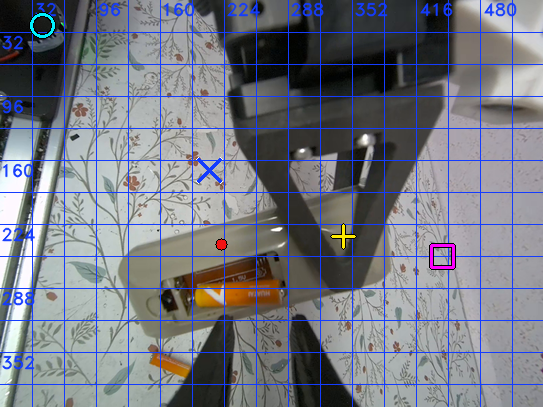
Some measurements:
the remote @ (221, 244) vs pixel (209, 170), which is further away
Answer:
pixel (209, 170)
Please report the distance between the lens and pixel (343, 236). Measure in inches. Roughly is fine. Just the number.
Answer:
4
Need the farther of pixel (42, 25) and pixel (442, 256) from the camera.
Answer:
pixel (442, 256)
